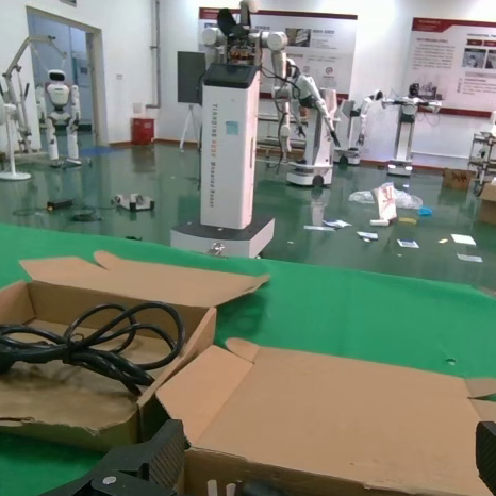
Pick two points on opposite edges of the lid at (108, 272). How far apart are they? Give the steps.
True span ≈ 30.9 cm
Edge pixels: (22, 260), (249, 293)
Apparent span = sqrt((249 - 22)^2 + (293 - 260)^2) = 229 px
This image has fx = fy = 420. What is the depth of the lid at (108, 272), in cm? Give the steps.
Depth = focal length * true span / apparent span = 420 * 30.9 / 229 = 56.7 cm
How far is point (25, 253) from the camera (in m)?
0.73
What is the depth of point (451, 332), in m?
0.59
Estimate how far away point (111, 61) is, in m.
6.33
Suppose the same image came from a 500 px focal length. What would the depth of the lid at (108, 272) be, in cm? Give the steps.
Depth = focal length * true span / apparent span = 500 * 30.9 / 229 = 67.5 cm
